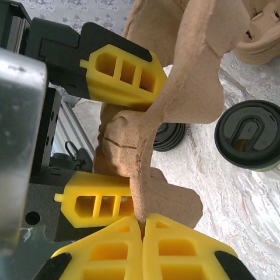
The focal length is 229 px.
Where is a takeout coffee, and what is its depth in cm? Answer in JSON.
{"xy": [252, 135], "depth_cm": 27.1}
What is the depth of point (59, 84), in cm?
12.8
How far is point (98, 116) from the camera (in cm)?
61.8
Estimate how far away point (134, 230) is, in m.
0.077
